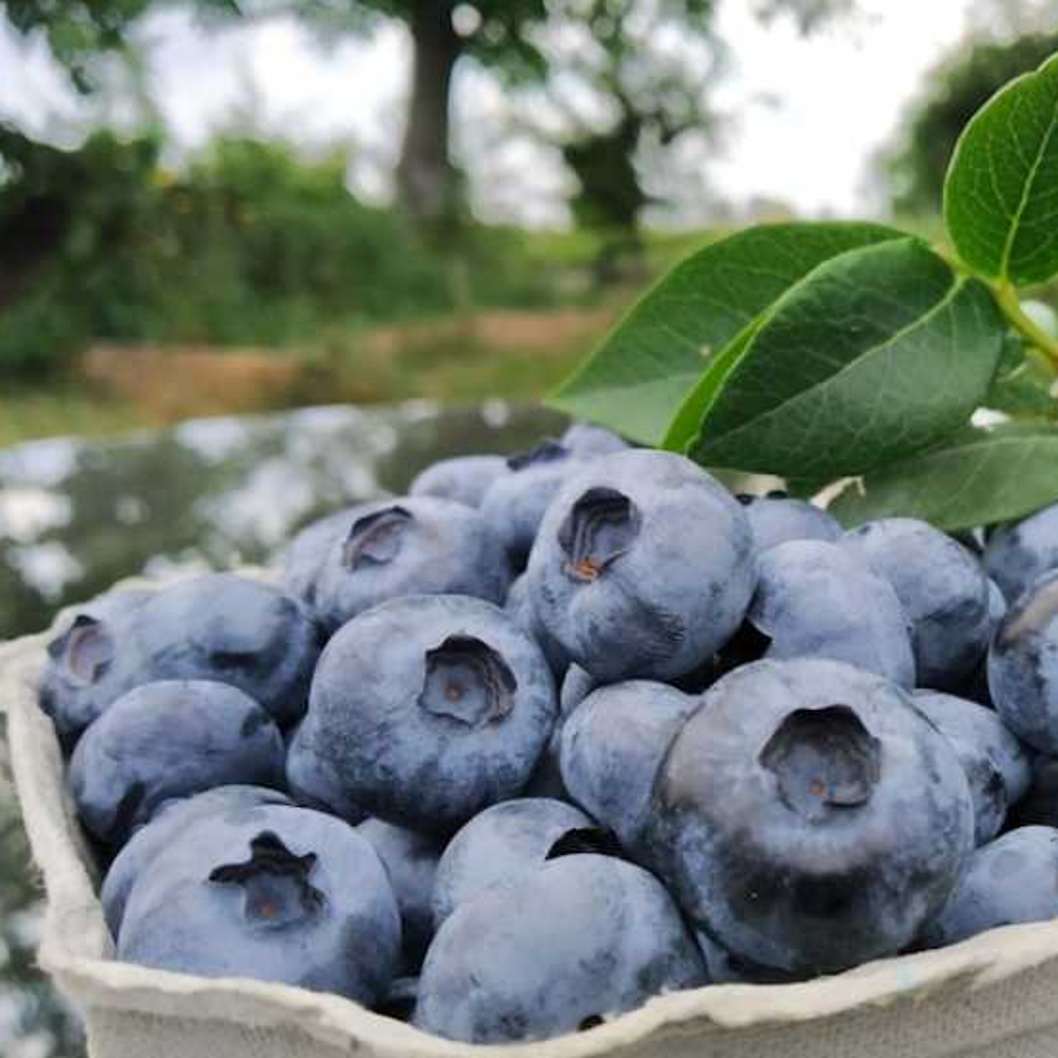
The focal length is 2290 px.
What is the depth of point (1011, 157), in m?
0.172
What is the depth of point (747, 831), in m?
0.129
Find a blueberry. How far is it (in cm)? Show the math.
Location: (810, 817)
Endpoints: (683, 726), (940, 905)
Apparent size = sqrt((940 - 683)^2 + (905 - 726)^2) = 313 px
Actual size ≈ 1.8 cm
Distance = focal length * actual size / apparent size = 2290 * 1.8 / 313 = 13.2 cm
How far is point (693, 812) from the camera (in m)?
0.131
